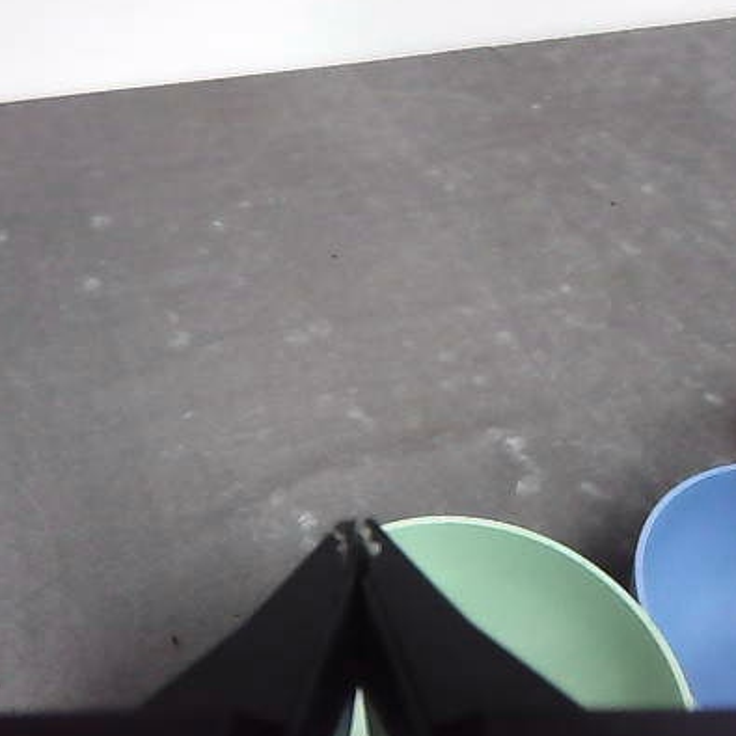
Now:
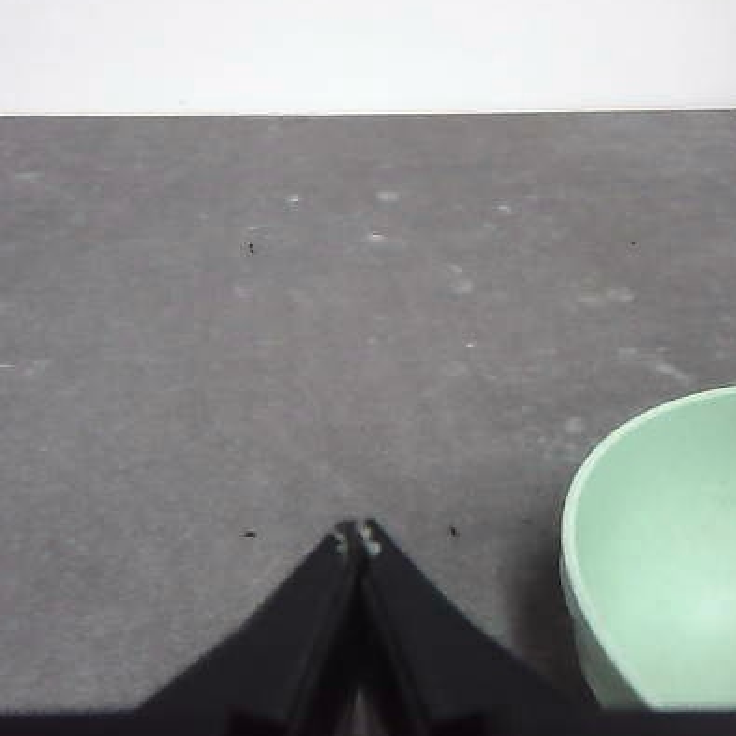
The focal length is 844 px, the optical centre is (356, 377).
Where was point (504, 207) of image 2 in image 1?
[217, 223]
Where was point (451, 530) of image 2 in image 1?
[173, 639]
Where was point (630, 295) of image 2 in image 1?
[330, 326]
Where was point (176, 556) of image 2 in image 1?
out of view
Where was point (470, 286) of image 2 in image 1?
[186, 337]
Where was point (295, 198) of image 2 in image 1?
[3, 236]
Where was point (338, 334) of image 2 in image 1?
[61, 423]
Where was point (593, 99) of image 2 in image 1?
[301, 56]
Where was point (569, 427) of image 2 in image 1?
[273, 500]
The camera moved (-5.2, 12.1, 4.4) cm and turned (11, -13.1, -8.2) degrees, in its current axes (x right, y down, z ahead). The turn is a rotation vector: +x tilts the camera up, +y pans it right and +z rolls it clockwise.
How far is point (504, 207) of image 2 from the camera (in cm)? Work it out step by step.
Same point in image 1: (217, 223)
Lens distortion: small
Without the rotation = (217, 223) rotated by (-11, 13.1, 8.2) degrees = (423, 383)
Parallax in y = 383 − 207 = 176 px
Pixels from centre = 383 − 377 = 6 px
Depth = (focal length × move down − pixels from centre × move ahead) ÷ parallax = (844 × 12.1 − 6 × 4.4) ÷ 176 = (10212.4 − 26.4) ÷ 176 = 10186 ÷ 176 = 57.9 cm
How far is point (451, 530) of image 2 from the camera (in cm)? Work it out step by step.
Same point in image 1: (173, 639)
Lens distortion: small
Without the rotation = (173, 639) rotated by (-11, 13.1, 8.2) degrees = (313, 802)
Parallax in y = 802 − 530 = 272 px
Pixels from centre = 802 − 377 = 425 px
Depth = (focal length × move down − pixels from centre × move ahead) ÷ parallax = (844 × 12.1 − 425 × 4.4) ÷ 272 = (10212.4 − 1870) ÷ 272 = 8342.4 ÷ 272 = 30.7 cm
